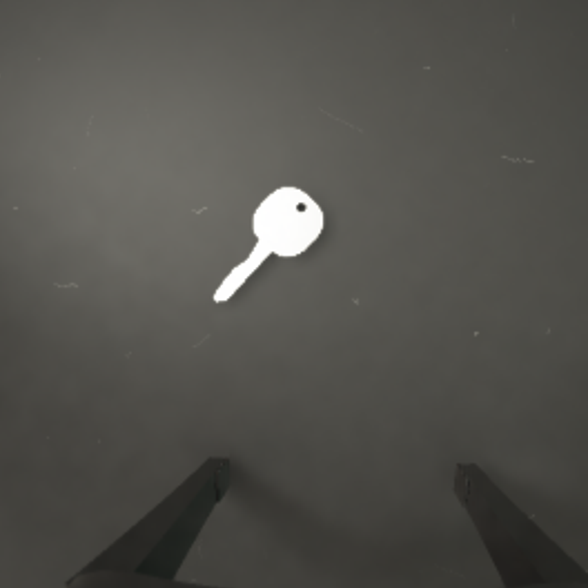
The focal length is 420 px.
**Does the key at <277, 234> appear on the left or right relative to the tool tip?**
My answer: left.

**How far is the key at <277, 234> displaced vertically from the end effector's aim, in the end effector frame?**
Nudge it 9.3 centimetres up.

